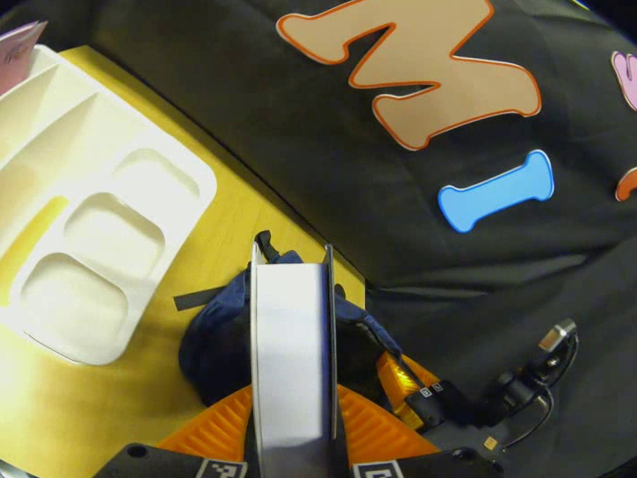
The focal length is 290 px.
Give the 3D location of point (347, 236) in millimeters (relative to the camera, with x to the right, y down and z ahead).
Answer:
(73, -7, 727)

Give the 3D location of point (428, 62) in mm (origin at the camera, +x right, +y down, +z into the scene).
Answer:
(156, -283, 310)

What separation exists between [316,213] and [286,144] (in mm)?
217

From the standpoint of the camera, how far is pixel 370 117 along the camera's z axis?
0.426m

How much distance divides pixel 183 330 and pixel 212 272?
13.1 centimetres

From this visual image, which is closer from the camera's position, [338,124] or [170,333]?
[170,333]

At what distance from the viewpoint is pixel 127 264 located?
8.21 inches

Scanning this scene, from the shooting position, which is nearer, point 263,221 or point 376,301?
point 263,221

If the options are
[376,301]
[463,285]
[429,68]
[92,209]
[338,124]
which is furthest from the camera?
[376,301]

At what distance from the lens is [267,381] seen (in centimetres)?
9.9

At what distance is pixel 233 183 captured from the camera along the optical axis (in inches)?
23.67

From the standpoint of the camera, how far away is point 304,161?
1.767 feet

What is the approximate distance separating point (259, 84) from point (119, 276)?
0.377m

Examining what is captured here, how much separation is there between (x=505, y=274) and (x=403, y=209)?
0.426 m

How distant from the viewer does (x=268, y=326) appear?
4.34 inches

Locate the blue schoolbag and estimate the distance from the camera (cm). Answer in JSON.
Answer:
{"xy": [215, 340], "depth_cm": 37.5}

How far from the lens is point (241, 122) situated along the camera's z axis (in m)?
0.470

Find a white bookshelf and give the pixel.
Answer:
(67, 205)

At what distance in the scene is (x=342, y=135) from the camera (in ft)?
1.542
